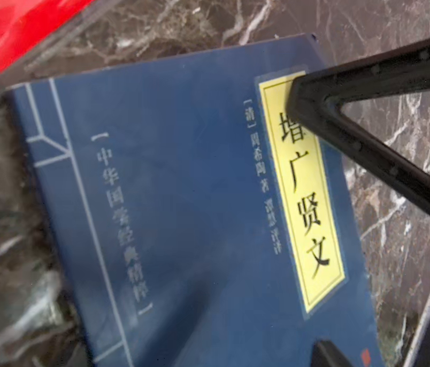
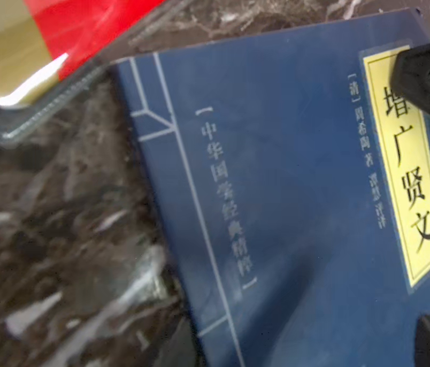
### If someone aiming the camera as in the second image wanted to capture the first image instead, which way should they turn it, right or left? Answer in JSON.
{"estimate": "right"}

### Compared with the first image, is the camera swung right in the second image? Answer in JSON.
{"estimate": "no"}

